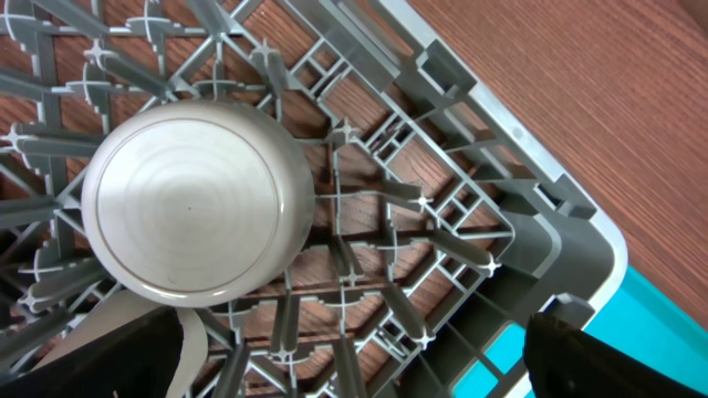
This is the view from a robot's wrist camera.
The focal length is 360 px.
Would a gripper nudging the upturned grey bowl at (194, 199) straight to the image's closest side edge push it left or right?
(A) left (B) right
(A) left
If the camera rolled a full turn around its lens axis, which side of the image would the upturned grey bowl at (194, 199) be on, left or right?
(A) left (B) right
(A) left
